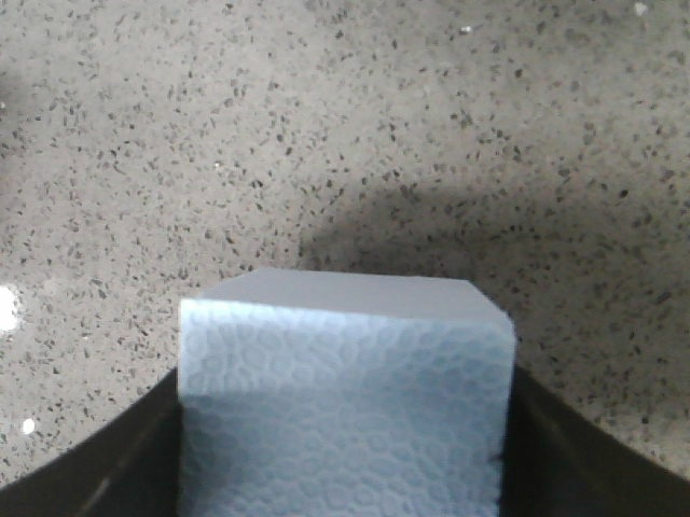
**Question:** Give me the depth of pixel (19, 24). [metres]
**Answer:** That's 0.185 m.

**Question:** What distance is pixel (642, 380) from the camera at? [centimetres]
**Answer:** 15.7 cm or so.

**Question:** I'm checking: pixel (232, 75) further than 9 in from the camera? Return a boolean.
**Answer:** false

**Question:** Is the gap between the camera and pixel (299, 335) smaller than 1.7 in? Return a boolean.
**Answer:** false

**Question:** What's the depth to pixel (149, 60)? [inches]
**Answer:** The camera is 7.0 in from pixel (149, 60).

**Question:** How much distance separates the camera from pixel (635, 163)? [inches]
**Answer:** Somewhere near 6.0 in.

